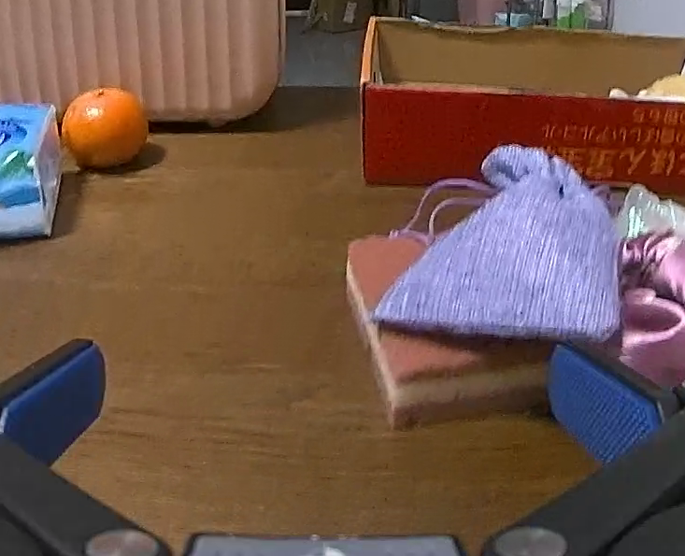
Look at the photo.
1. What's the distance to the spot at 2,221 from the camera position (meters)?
0.378
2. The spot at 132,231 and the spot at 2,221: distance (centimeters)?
8.0
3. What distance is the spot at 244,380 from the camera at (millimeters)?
299
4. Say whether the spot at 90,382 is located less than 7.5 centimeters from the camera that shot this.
No.
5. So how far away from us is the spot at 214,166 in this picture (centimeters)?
49.1
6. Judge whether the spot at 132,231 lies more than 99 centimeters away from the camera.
No.
